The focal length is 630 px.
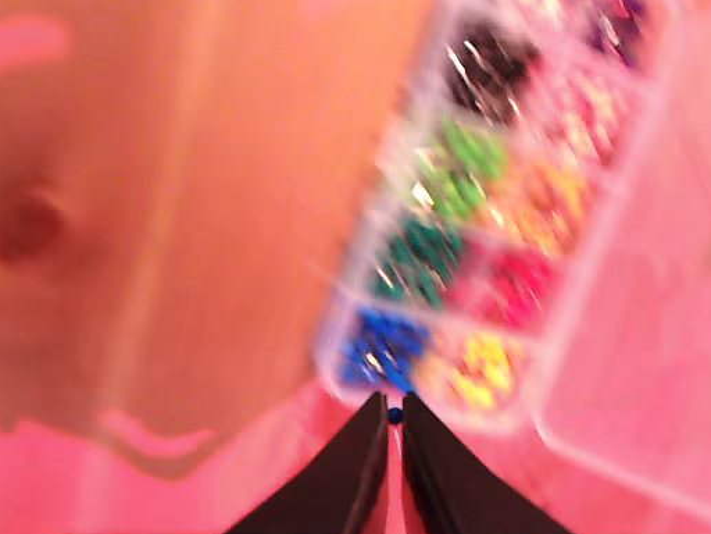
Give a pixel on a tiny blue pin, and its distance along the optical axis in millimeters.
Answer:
(393, 416), 122 millimeters

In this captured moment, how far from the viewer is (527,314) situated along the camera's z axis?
0.177 metres

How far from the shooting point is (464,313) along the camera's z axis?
16.9 centimetres

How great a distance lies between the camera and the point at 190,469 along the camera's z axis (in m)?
0.165

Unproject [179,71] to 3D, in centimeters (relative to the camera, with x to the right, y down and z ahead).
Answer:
(-3.9, -4.3, 14.3)

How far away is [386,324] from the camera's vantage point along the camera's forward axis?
0.533ft

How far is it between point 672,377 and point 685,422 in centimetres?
2.0

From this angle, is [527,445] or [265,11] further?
[527,445]

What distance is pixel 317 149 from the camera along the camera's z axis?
0.157 m

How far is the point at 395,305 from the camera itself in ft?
0.529

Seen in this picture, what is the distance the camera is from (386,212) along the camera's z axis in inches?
6.12

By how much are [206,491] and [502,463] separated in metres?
0.091

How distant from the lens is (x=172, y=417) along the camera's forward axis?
0.160 metres

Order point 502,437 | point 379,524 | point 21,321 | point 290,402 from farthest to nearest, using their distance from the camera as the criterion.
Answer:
point 502,437, point 290,402, point 21,321, point 379,524

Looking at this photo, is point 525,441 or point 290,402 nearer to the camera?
point 290,402

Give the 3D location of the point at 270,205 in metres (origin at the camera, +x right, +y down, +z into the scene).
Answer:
(-0.021, -0.015, 0.156)

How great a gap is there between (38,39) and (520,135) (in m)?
0.112

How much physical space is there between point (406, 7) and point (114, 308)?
10.0 centimetres
